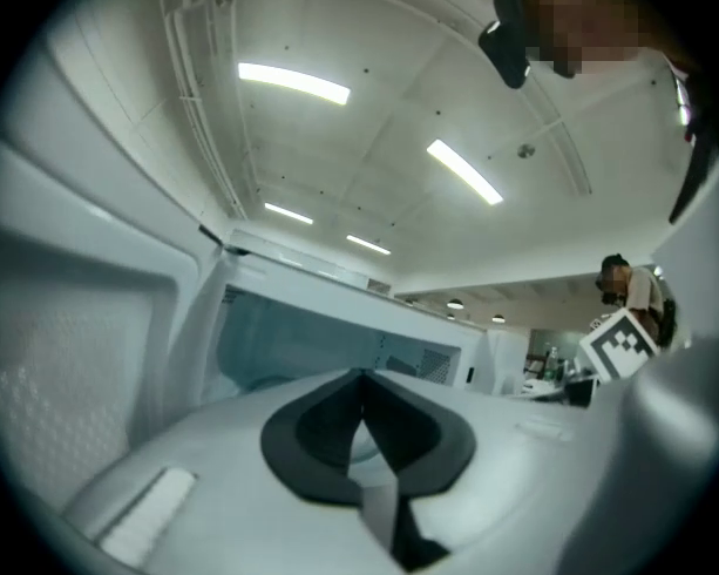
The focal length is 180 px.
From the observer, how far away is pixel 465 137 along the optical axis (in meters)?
1.731

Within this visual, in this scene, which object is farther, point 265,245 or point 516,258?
point 265,245

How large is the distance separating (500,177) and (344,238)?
4153 millimetres

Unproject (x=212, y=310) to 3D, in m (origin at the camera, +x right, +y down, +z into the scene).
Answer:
(-0.115, 0.019, 0.114)

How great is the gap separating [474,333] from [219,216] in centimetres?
512.7

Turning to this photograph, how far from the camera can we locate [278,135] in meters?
2.375

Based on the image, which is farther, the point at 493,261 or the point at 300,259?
the point at 300,259

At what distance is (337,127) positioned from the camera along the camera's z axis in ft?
6.967

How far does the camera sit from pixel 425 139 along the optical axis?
198.1 centimetres

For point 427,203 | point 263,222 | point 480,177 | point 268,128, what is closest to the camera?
point 480,177

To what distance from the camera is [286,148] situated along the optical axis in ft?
8.742

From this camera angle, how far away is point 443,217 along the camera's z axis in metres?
3.566

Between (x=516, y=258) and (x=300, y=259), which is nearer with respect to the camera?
(x=516, y=258)

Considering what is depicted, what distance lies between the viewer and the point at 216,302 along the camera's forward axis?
11.6 cm

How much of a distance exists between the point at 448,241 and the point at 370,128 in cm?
302.9

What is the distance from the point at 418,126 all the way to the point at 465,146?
719 millimetres

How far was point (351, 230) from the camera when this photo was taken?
5.293 metres

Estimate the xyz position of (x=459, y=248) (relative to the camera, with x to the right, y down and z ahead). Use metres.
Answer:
(2.236, -0.871, 3.602)

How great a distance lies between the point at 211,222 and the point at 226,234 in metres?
0.921

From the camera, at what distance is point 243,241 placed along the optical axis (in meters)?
4.259

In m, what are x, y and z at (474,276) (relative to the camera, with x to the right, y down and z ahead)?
(2.221, -0.205, 3.067)

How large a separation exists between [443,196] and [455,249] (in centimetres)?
126.9

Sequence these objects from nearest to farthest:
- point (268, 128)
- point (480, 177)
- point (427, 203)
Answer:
1. point (480, 177)
2. point (268, 128)
3. point (427, 203)
